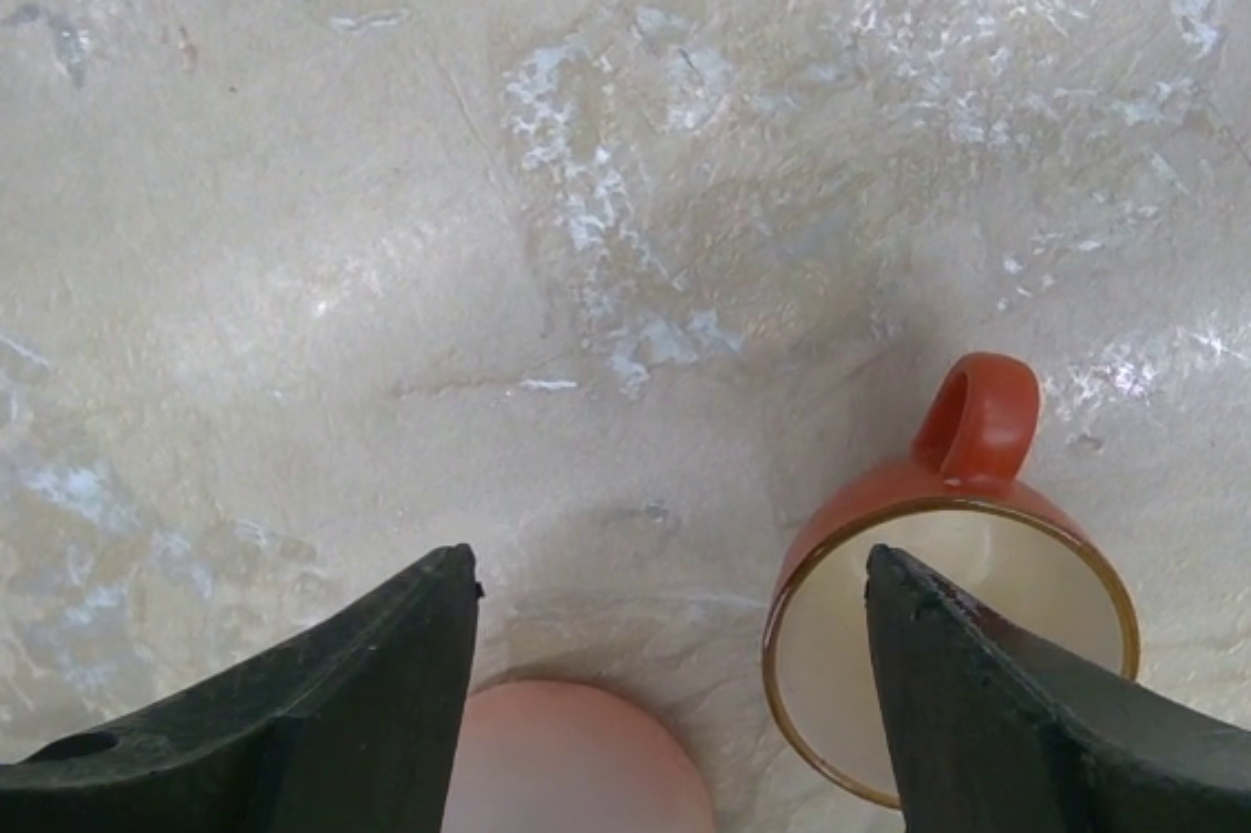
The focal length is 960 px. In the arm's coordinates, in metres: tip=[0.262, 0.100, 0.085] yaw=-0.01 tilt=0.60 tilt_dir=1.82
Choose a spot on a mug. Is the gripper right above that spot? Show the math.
Mug: pixel (942, 504)
Going straight down, the gripper lands at: (723, 489)
Error right in the image ≈ 0.043 m
Error up in the image ≈ 0.014 m
Image right, in the arm's axes = (cos(yaw), sin(yaw)) = (cos(-0.01), sin(-0.01)) = (1.000, -0.010)
Image up, in the arm's axes = (-sin(yaw), cos(yaw)) = (0.010, 1.000)
Move = error right × image right + error up × image up = 0.043 × (1.000, -0.010) + 0.014 × (0.010, 1.000) = (0.043, 0.014) m
Goal = tip + move = (0.262, 0.100) + (0.043, 0.014) = (0.305, 0.114) m
Distance to move = √(0.043² + 0.014²) = 0.045 m
Lined up (within 0.02 m)? 0.045 ≥ 0.02, so no
